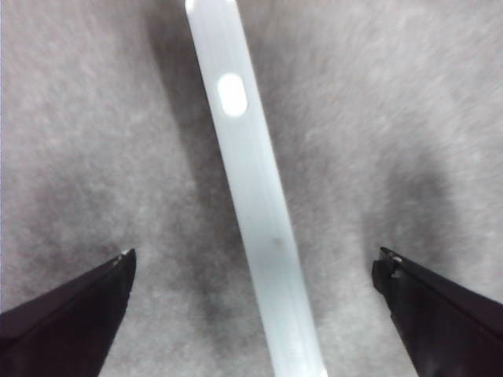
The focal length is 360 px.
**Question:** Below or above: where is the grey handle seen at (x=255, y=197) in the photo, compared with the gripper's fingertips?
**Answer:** above

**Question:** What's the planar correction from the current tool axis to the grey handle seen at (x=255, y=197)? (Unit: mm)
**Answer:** left: 1, up: 23

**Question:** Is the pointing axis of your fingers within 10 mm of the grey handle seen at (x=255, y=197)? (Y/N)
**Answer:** N

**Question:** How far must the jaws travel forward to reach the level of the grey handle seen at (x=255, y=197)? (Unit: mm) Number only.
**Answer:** 6

